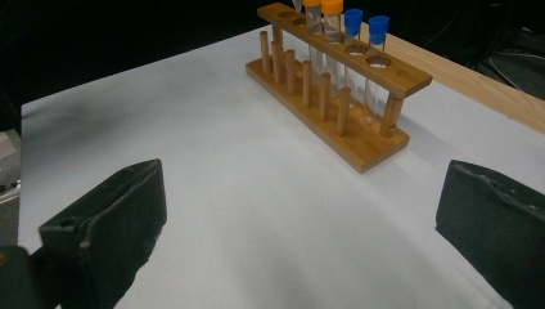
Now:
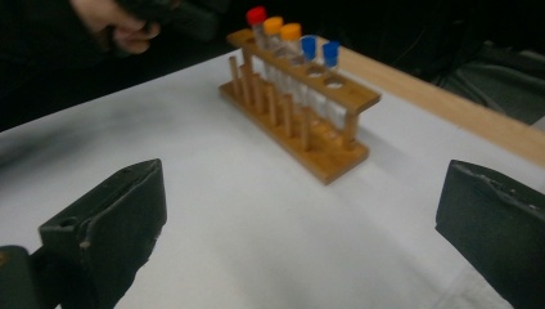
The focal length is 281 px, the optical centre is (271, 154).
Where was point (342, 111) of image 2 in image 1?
[384, 94]
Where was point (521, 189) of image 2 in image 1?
on the gripper
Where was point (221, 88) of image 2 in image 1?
[248, 65]
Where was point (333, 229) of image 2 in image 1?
[370, 221]
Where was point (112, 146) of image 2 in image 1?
[135, 122]
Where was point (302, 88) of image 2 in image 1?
[339, 68]
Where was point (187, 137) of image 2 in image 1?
[212, 116]
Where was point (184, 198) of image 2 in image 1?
[210, 180]
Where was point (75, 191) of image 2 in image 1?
[99, 167]
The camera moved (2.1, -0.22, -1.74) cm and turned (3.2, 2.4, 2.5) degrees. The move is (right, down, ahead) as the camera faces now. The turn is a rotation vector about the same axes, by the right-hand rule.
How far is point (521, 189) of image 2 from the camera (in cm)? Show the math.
In image 1: it moves with the camera, so can't triangulate
Estimated depth ≈ 6.6 cm
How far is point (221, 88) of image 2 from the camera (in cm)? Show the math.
In image 1: (248, 65)
Lens distortion: small
Corrected for the turn = (248, 65) rotated by (-3.2, -2.4, -2.5) degrees = (233, 83)
Shift in x = 233 − 221 = 12 px
Pixels from centre = 233 − 271 = -38 px
Depth = (focal length × move right − pixels from centre × move ahead) ÷ shift = (281 × 2.1 − (-38) × (-1.74)) ÷ 12 = (590.1 − 66.12) ÷ 12 = 523.98 ÷ 12 = 43.7 cm
